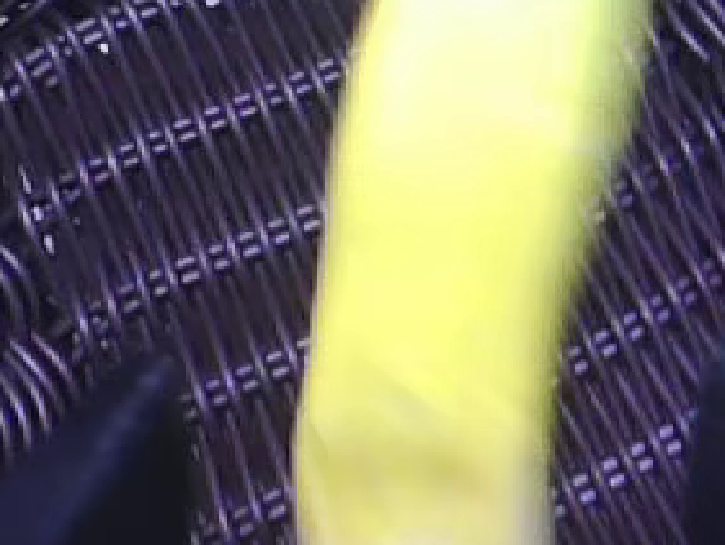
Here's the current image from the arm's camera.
Quick one: depth of point column 225, row 422?
(A) 11 centimeters (B) 16 centimeters (C) 23 centimeters
Answer: C
Work out how far point column 630, row 489 is from the camera's viewpoint.
(A) 22 centimeters (B) 32 centimeters
Answer: A
What's the z-distance of point column 310, row 259 from the camera?
(A) 23 centimeters (B) 12 centimeters
Answer: A
How far off is point column 310, row 11 from whoever took this picture?
(A) 24 centimeters (B) 42 centimeters
Answer: A
